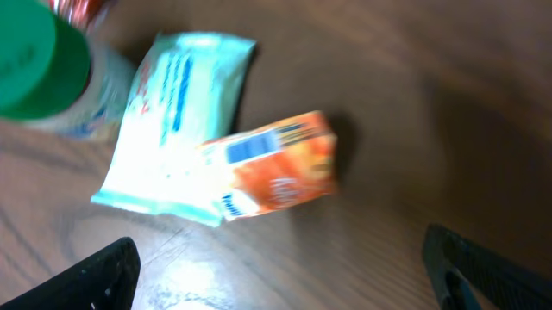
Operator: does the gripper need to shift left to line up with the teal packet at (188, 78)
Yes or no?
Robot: Yes.
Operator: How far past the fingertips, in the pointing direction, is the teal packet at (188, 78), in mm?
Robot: 111 mm.
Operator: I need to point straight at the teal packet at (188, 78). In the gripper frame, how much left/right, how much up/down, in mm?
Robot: Left: 55 mm; up: 41 mm.
